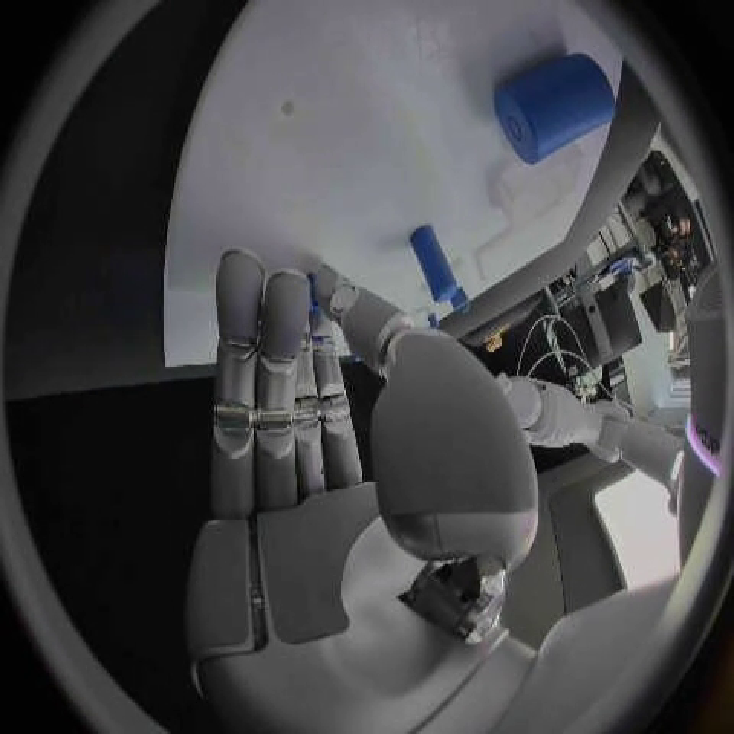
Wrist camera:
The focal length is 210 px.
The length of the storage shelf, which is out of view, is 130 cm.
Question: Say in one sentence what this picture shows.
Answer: A grey robotic hand reaches toward a white surface with blue cylindrical objects on it.

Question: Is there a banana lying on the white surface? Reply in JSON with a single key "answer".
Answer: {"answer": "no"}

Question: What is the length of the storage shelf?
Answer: The storage shelf is 130 cm long.

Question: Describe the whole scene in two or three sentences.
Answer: A round, dark-edged wrist-camera view shows a grey jointed robot hand in front of a white surface holding blue cylindrical objects. Another robotic hand and arm can be seen to the right. Behind them are cables and assorted equipment.

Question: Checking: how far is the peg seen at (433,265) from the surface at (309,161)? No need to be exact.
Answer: It's about 8 cm.

